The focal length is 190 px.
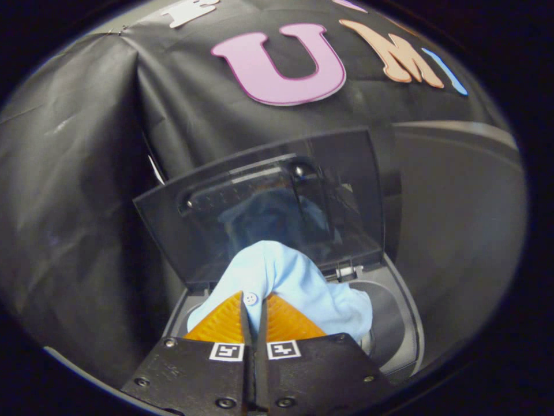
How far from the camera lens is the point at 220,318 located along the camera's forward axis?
9.1cm

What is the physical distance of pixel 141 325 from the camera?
22.2 cm

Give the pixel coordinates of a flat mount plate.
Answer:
[194, 375]

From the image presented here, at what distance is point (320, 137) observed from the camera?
20.2 centimetres

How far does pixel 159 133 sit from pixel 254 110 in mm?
239

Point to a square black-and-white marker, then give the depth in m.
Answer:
[227,351], 0.055 m

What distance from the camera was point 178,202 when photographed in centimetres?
24.3

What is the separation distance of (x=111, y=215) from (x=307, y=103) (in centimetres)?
48.2

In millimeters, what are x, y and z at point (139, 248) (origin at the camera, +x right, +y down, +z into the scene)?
(-268, 89, 292)

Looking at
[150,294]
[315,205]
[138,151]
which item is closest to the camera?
[315,205]

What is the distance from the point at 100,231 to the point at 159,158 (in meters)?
0.26

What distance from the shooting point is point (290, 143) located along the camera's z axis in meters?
0.21

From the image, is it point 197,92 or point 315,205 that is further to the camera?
point 197,92

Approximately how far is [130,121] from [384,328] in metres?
0.58

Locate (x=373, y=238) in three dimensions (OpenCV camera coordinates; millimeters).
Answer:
(138, 47, 240)

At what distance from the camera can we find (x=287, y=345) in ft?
0.21

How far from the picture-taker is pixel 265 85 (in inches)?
13.56

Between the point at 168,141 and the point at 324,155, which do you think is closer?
the point at 324,155

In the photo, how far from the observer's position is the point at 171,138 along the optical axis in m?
0.38
